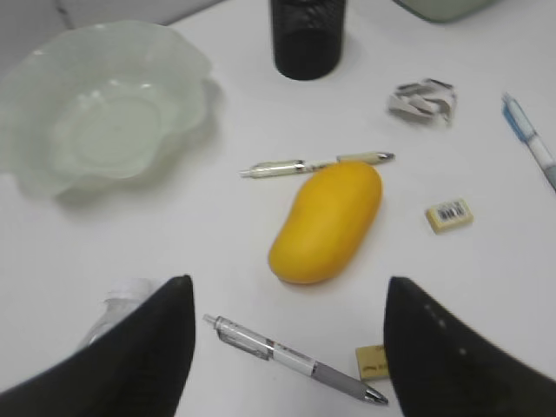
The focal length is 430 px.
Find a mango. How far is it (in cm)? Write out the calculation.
Pixel: (327, 221)
Opposite edges: (297, 283), (358, 161)
Size in pixels = sqrt((358 - 297)^2 + (283 - 161)^2) = 136 px
Real size ≈ 11.1 cm
Distance = focal length * real size / size in pixels = 430 * 11.1 / 136 = 35.1 cm
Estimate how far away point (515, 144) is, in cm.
41.1
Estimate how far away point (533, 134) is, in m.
0.413
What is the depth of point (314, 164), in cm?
41.1
